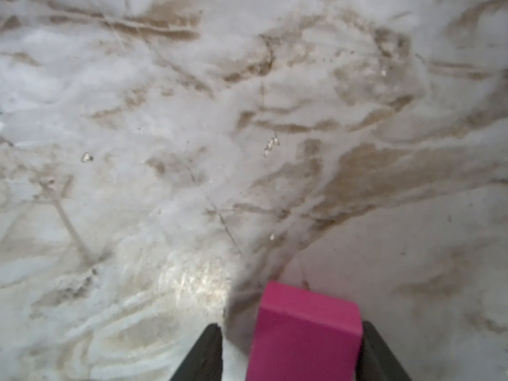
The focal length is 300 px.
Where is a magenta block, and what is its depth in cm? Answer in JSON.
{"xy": [309, 331], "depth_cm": 8.5}
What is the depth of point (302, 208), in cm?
9.6
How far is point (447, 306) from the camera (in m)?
0.09
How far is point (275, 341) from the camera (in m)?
0.09
